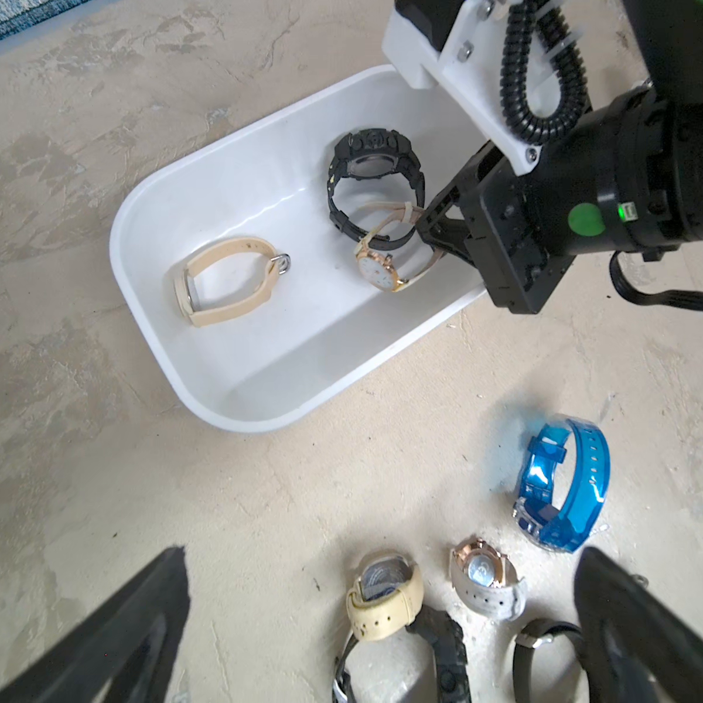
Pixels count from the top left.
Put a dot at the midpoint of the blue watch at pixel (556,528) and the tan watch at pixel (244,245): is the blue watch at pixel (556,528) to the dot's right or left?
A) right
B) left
A) right
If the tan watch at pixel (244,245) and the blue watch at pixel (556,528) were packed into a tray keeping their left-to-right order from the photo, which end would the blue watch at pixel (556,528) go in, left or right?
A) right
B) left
A) right
